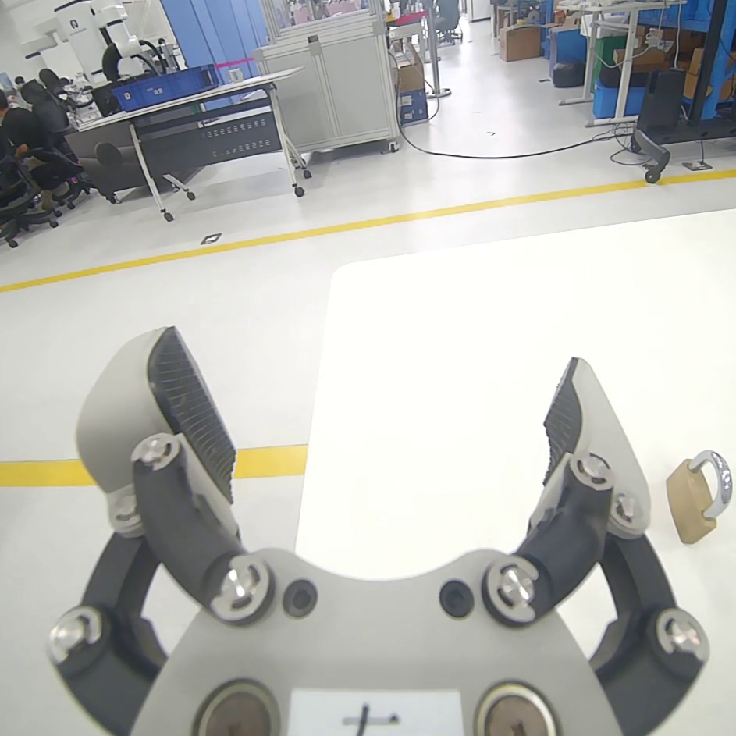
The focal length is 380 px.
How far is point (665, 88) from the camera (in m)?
1.865
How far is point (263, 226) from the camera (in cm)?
238.7
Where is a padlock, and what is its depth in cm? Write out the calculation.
Pixel: (698, 499)
Edge pixels: (689, 459), (713, 529)
Apparent size = √((713 − 689)² + (529 − 459)²) = 74 px
Real size ≈ 4.5 cm
Depth = focal length × real size ÷ apparent size = 380 × 4.5 ÷ 74 = 23.1 cm
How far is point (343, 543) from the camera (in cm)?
27.7
